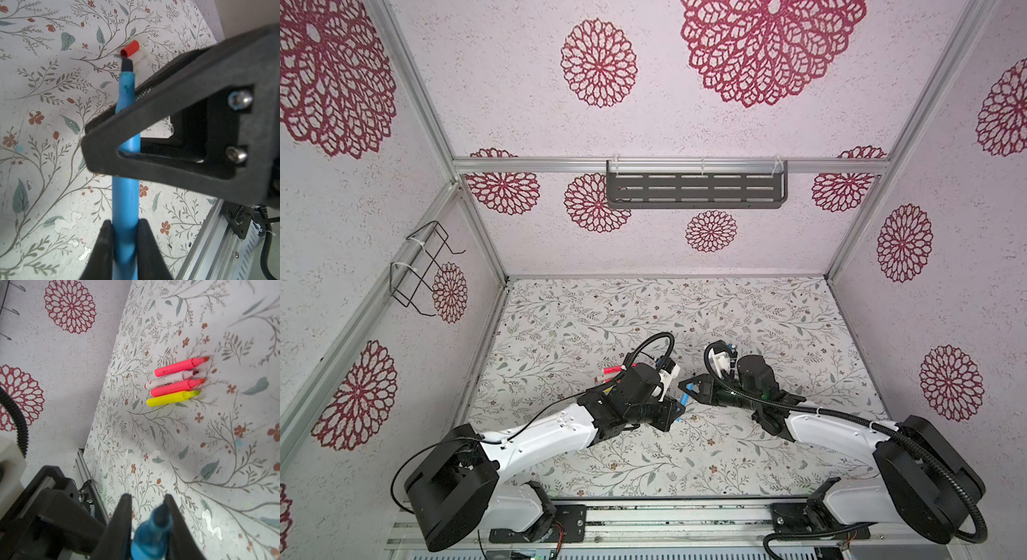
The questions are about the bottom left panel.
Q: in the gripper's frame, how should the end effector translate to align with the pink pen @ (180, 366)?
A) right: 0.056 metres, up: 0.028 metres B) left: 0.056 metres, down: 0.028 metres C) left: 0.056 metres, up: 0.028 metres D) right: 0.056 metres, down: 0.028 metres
A)
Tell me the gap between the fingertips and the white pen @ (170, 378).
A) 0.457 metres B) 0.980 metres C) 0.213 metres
C)
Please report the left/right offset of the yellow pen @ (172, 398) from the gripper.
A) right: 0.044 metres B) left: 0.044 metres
A)
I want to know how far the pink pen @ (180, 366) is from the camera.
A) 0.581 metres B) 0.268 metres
B)
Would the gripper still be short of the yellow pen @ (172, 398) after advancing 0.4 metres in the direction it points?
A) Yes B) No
B)
